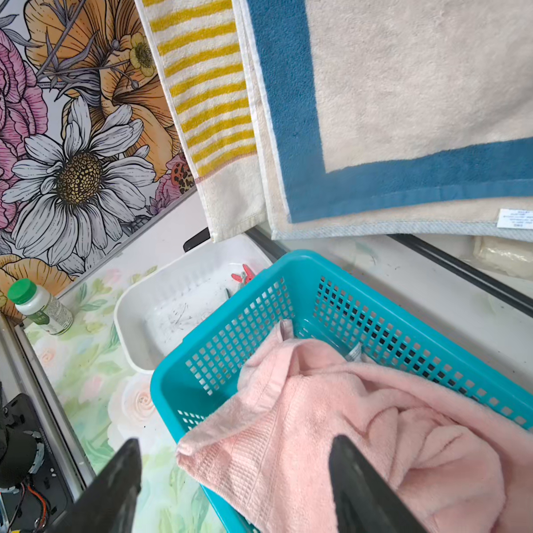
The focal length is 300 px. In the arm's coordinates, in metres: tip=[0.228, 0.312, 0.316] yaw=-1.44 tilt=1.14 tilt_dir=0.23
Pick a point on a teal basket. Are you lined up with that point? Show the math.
Teal basket: at (303, 289)
Going straight down, the gripper lands at: (289, 504)
Error right in the image ≈ 0.041 m
Error up in the image ≈ 0.228 m
Image right, in the arm's axes = (cos(yaw), sin(yaw)) = (cos(-1.44), sin(-1.44)) = (0.130, -0.991)
Image up, in the arm's axes = (-sin(yaw), cos(yaw)) = (0.991, 0.130)
Move = error right * image right + error up * image up = 0.041 * (0.130, -0.991) + 0.228 * (0.991, 0.130) = (0.231, -0.011) m
Target = tip + move = (0.228, 0.312) + (0.231, -0.011) = (0.459, 0.301) m
Length of the move = sqrt(0.231^2 + (-0.011)^2) = 0.231 m
Lined up (within 0.02 m)? 0.231 >= 0.02, so no
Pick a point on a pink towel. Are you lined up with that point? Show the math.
Pink towel: at (466, 469)
Going straight down, the gripper lands at: (289, 504)
Error right in the image ≈ 0.155 m
Error up in the image ≈ 0.023 m
Image right, in the arm's axes = (cos(yaw), sin(yaw)) = (cos(-1.44), sin(-1.44)) = (0.130, -0.991)
Image up, in the arm's axes = (-sin(yaw), cos(yaw)) = (0.991, 0.130)
Move = error right * image right + error up * image up = 0.155 * (0.130, -0.991) + 0.023 * (0.991, 0.130) = (0.043, -0.151) m
Target = tip + move = (0.228, 0.312) + (0.043, -0.151) = (0.271, 0.161) m
Length of the move = sqrt(0.043^2 + (-0.151)^2) = 0.157 m
Lined up (within 0.02 m)? 0.157 >= 0.02, so no
